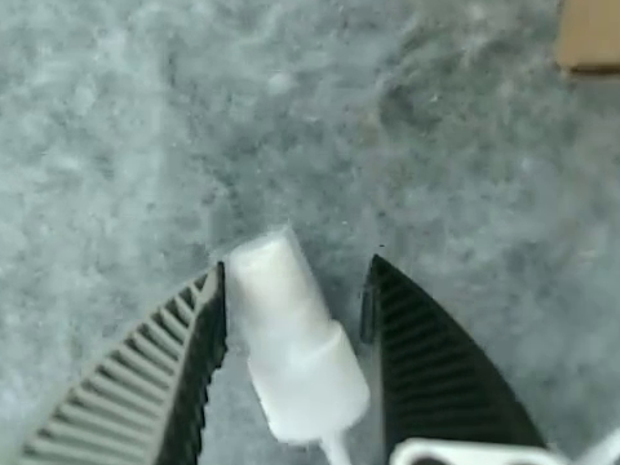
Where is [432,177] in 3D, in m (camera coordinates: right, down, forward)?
(0.027, -0.012, 0.129)

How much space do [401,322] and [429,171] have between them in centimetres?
3.6

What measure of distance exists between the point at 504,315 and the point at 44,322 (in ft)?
0.347

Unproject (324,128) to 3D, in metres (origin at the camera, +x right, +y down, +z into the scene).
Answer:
(0.003, -0.022, 0.124)

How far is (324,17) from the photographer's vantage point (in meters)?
0.118

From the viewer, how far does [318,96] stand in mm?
122

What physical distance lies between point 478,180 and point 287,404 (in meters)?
0.064

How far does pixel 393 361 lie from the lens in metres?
0.102

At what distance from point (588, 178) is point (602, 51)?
1.12 inches

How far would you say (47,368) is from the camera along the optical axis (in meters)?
0.135

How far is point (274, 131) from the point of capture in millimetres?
123

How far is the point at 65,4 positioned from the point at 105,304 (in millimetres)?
64

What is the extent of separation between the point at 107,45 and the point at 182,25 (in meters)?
0.016

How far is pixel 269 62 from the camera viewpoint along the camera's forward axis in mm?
119

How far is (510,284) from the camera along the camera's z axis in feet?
0.447

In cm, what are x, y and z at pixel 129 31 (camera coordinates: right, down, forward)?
(-3.6, -4.1, 11.6)

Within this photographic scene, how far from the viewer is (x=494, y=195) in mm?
130

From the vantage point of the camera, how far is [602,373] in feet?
0.472
